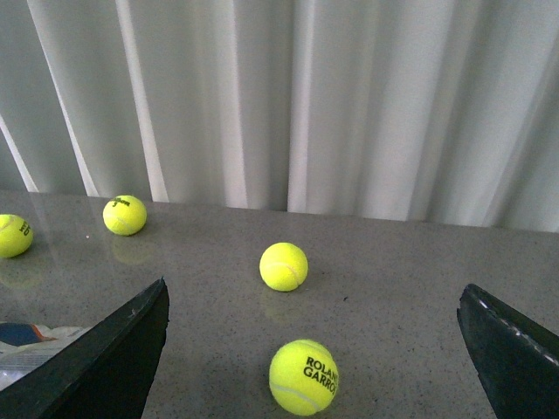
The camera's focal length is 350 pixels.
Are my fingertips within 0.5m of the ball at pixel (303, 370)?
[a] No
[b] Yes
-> b
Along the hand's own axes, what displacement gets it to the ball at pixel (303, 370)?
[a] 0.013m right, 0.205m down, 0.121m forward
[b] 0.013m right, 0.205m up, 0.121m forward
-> a
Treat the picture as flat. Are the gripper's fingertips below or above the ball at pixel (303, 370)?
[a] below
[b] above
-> b
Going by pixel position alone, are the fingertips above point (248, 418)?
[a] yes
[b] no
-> a
